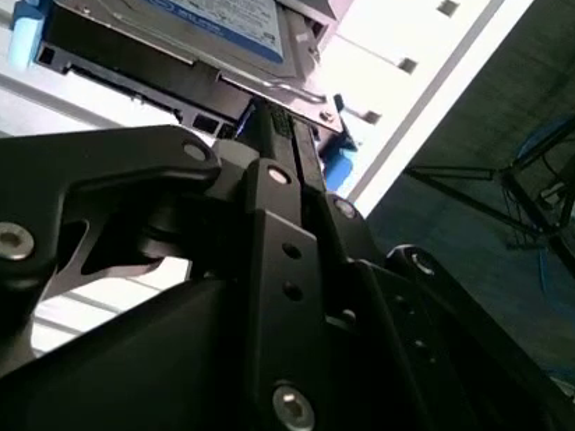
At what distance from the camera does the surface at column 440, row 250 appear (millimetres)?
I'd estimate 1483 mm.
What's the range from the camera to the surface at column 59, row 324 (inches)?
Around 17.7 in.
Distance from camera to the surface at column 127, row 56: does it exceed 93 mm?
yes
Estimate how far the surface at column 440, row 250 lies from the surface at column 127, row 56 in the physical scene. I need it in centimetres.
It comes to 139.7 cm.
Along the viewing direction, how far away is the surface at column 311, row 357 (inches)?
About 3.1 in from the camera.
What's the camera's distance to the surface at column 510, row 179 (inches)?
Its depth is about 48.6 in.
